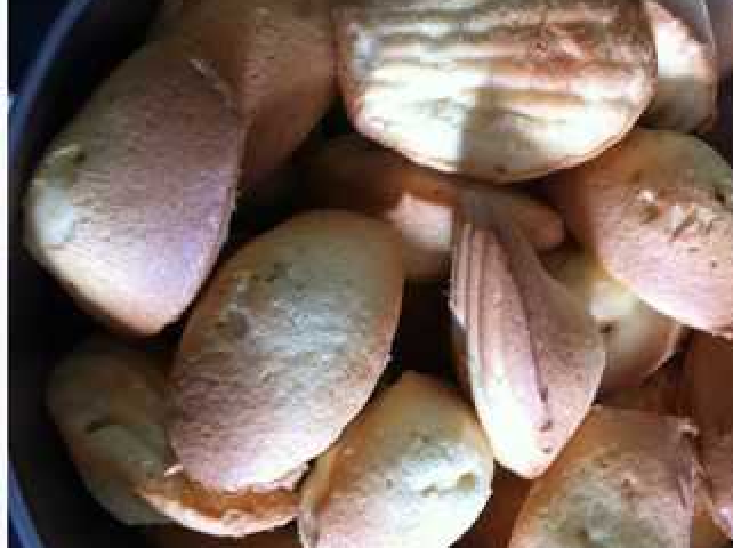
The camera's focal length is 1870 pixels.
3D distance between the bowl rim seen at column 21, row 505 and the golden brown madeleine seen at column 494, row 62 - 14.7 cm
